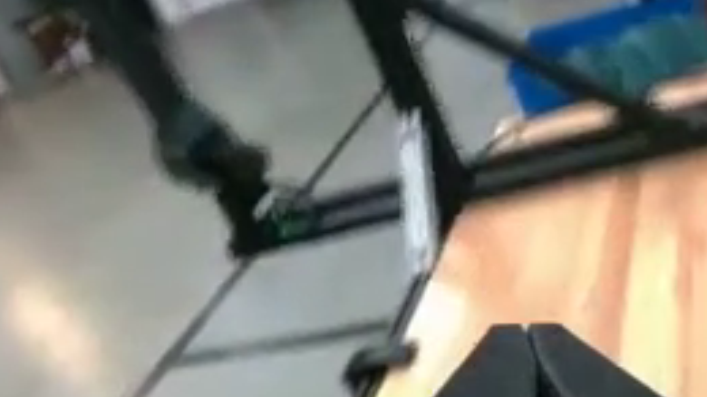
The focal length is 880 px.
What's the distance to pixel (142, 354) from the camera position in m? Number only.

2.89

Now determine: pixel (430, 161) or pixel (243, 61), which is farther from the camera?

pixel (243, 61)

Please report the distance between the lens and pixel (675, 267). Give it in m. Number only.

0.62

If I'm looking through this camera, how far away is pixel (653, 368) in m? Number only.

0.54

camera to pixel (74, 324) distance pls
Give it in m. Number only.

3.32

distance from camera to pixel (123, 316) in m? Number only.

3.22

